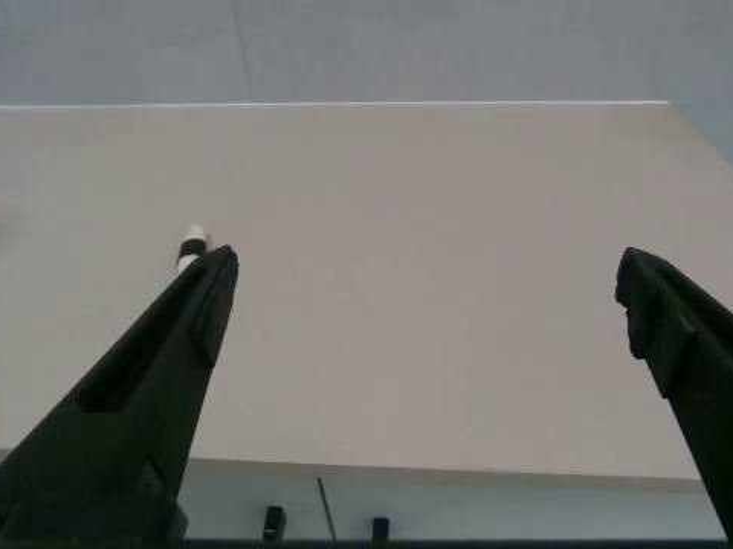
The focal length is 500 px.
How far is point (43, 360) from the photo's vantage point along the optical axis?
1.279 ft

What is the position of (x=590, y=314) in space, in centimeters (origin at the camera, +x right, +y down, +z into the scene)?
(18.0, 3.3, 39.0)

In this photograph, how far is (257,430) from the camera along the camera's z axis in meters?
0.333

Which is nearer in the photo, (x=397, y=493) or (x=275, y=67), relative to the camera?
(x=397, y=493)

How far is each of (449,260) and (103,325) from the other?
29.5cm

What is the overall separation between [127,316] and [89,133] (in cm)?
38.8

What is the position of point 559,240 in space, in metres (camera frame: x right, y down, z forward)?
(0.183, -0.032, 0.462)

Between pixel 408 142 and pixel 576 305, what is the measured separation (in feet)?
1.028

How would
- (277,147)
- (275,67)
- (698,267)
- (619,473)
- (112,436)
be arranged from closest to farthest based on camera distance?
(112,436) → (619,473) → (698,267) → (277,147) → (275,67)

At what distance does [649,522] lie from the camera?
1.084 ft

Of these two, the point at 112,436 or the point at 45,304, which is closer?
the point at 112,436

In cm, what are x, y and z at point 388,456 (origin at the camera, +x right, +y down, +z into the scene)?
(1.4, 11.6, 31.4)

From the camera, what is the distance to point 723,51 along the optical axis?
2.235ft

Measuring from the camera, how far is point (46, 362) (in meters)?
0.389

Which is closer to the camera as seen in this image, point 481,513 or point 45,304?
point 481,513

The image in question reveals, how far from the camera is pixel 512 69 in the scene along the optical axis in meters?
0.730

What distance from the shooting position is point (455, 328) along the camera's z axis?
1.273 ft

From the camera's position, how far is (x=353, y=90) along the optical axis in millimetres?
774

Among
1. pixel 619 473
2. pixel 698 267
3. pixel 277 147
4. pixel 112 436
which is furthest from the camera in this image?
pixel 277 147

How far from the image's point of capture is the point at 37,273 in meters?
0.466

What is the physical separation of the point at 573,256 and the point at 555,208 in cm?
7.8

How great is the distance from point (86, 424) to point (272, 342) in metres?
0.318

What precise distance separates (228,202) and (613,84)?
591mm
